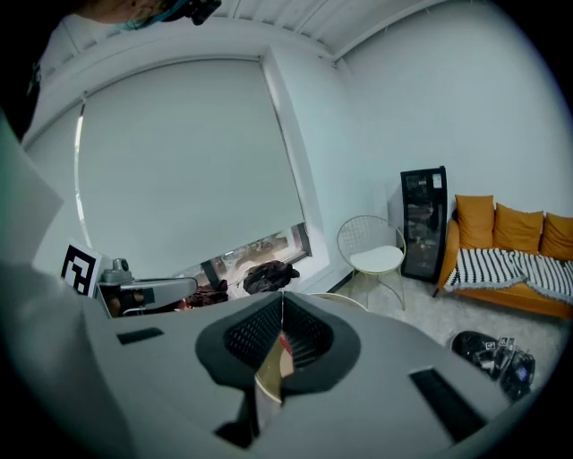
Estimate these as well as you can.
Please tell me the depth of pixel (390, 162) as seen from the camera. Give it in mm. Around 1162 mm.
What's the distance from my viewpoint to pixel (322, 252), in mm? Around 1172 mm.
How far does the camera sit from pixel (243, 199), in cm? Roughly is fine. Around 93 cm.
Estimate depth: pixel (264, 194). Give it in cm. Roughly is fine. Around 101 cm.
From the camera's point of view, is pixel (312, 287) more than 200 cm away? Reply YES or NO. NO.
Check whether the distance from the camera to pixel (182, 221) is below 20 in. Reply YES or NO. NO.
